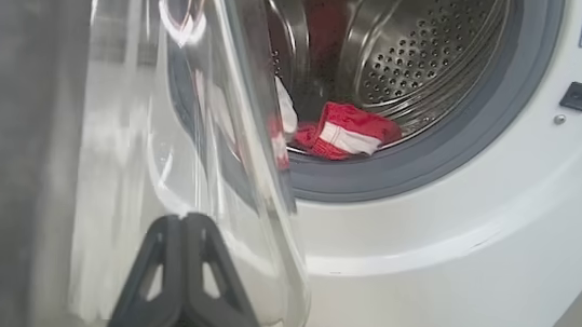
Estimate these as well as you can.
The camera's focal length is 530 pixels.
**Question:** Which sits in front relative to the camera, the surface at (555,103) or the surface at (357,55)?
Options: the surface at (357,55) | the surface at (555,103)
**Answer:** the surface at (555,103)

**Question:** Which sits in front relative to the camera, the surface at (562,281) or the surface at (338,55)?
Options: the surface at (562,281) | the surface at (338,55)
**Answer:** the surface at (562,281)

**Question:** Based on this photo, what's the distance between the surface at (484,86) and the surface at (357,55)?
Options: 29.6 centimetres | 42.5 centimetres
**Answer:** 29.6 centimetres

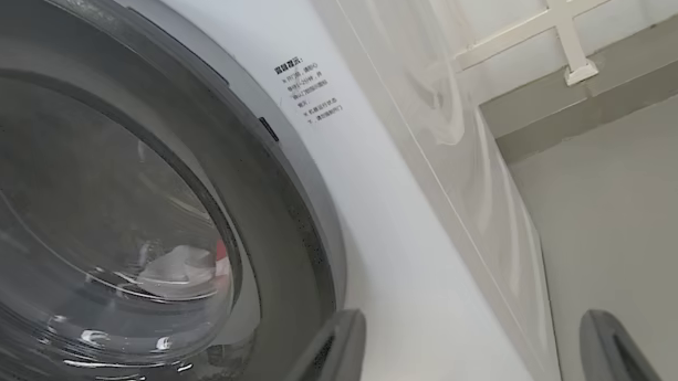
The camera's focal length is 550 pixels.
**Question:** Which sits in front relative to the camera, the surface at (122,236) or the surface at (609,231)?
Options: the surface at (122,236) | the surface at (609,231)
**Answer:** the surface at (122,236)

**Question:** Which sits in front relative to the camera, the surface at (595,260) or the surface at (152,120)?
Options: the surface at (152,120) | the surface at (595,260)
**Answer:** the surface at (152,120)

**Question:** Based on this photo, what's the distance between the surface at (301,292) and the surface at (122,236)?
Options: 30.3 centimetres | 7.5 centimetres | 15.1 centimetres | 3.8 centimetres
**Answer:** 30.3 centimetres

